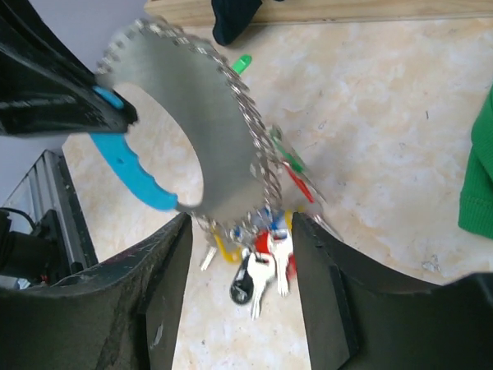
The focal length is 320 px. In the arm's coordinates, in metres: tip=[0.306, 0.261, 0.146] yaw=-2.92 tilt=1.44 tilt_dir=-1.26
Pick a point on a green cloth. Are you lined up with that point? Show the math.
Green cloth: at (486, 214)
Spot straight below the gripper: (340, 276)
Gap right in the image ≈ 0.102 m
Gap up in the image ≈ 0.019 m
Image right, in the arm's axes = (cos(yaw), sin(yaw)) = (cos(-2.92), sin(-2.92)) = (-0.976, -0.220)
Image up, in the arm's axes = (-sin(yaw), cos(yaw)) = (0.220, -0.976)
Move = gap right × image right + gap up × image up = 0.102 × (-0.976, -0.220) + 0.019 × (0.220, -0.976) = (-0.095, -0.041) m
Goal = tip + move = (0.306, 0.261) + (-0.095, -0.041) = (0.211, 0.220) m
Distance to move = √((-0.095)² + (-0.041)²) = 0.103 m
Lined up (within 0.02 m)? 0.103 ≥ 0.02, so no
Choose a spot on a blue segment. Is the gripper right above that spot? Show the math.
Blue segment: at (112, 145)
Spot straight below the gripper: (340, 276)
Gap right in the image ≈ -0.107 m
Gap up in the image ≈ 0.075 m
Image right, in the arm's axes = (cos(yaw), sin(yaw)) = (cos(-2.92), sin(-2.92)) = (-0.976, -0.220)
Image up, in the arm's axes = (-sin(yaw), cos(yaw)) = (0.220, -0.976)
Move = gap right × image right + gap up × image up = -0.107 × (-0.976, -0.220) + 0.075 × (0.220, -0.976) = (0.121, -0.050) m
Goal = tip + move = (0.306, 0.261) + (0.121, -0.050) = (0.427, 0.211) m
Distance to move = √(0.121² + (-0.050)²) = 0.131 m
Lined up (within 0.02 m)? 0.131 ≥ 0.02, so no
